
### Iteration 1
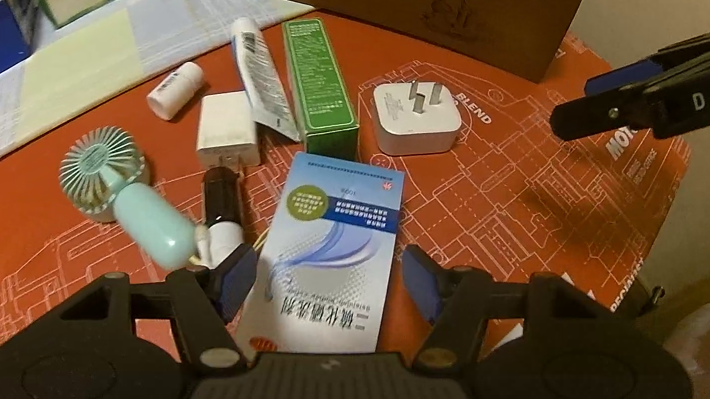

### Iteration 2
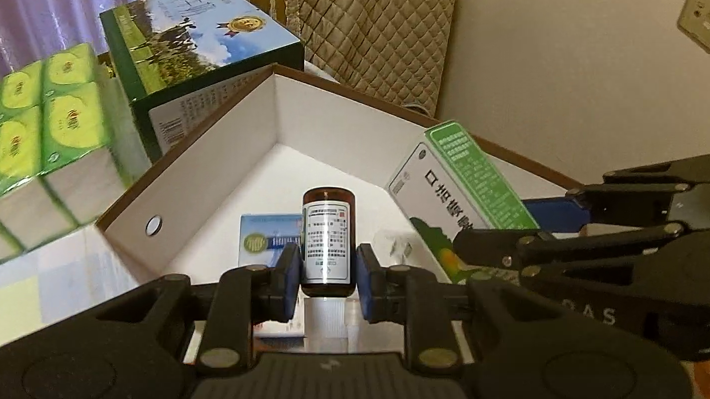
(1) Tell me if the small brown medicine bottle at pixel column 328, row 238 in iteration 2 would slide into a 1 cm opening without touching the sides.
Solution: no
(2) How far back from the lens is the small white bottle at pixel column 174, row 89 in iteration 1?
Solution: 27 cm
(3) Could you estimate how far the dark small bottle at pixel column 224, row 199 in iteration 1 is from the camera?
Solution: 21 cm
